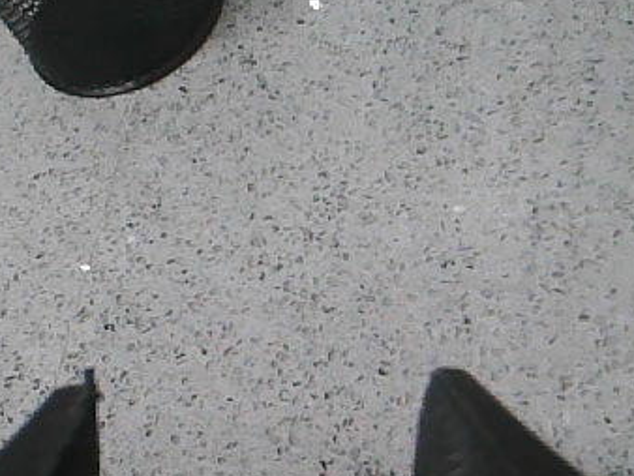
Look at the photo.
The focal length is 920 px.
### Can you tell me whether point (376, 392) or point (32, 265) is closer to the camera?
Point (376, 392).

### Can you tell me whether point (87, 137) or point (314, 422) is closer to the camera?
Point (314, 422).

### What's the camera depth reading for point (614, 280) (centimetres)? Round it.
25 cm.

